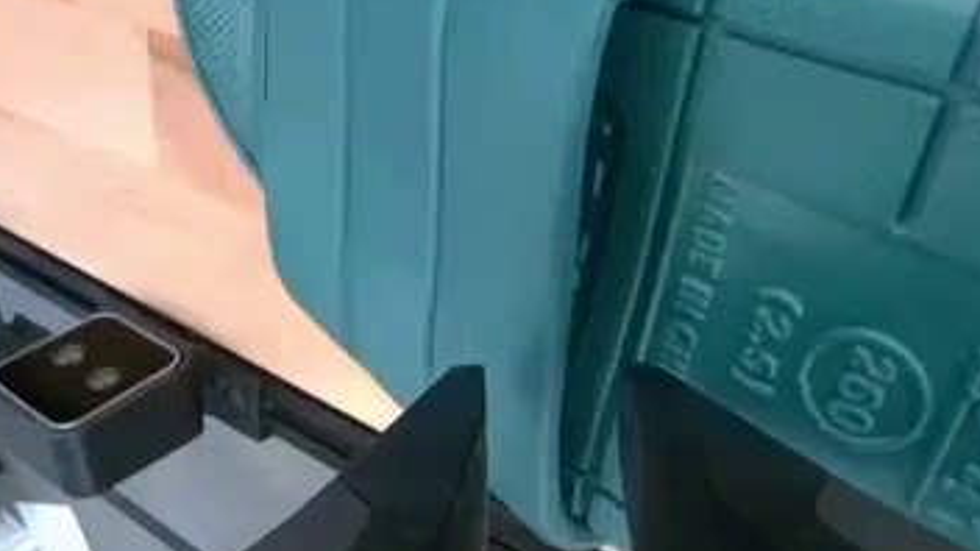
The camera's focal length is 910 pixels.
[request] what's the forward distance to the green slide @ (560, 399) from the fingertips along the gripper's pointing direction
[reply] 1.0 cm
